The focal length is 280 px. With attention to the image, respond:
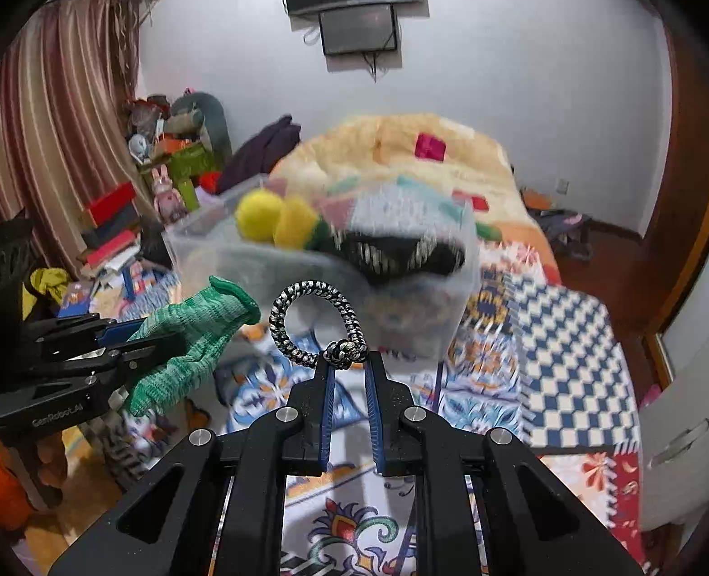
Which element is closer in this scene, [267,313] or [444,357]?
[444,357]

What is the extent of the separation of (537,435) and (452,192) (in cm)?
55.8

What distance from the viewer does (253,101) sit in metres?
1.388

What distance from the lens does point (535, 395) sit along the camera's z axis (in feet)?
0.545

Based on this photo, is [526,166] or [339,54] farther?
[526,166]

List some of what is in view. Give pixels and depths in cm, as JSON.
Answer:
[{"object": "patterned bedspread", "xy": [576, 355], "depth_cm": 18.8}, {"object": "black patterned garment", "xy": [399, 256], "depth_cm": 14.3}]

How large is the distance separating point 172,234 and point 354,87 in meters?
1.512

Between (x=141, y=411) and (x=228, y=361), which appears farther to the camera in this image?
(x=228, y=361)

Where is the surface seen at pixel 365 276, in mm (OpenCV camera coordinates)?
(6, -6, 153)

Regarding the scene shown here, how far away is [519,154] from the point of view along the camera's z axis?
4.229 feet

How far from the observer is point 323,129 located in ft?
4.851

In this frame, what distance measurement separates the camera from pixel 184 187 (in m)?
0.942

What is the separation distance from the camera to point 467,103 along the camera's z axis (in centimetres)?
118.8

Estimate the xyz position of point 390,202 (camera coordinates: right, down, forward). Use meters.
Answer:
(0.051, -0.120, 0.378)

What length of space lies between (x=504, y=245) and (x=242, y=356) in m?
0.418

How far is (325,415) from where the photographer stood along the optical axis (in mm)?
80

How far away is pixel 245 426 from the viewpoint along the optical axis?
0.155 meters

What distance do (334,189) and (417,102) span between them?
1038mm
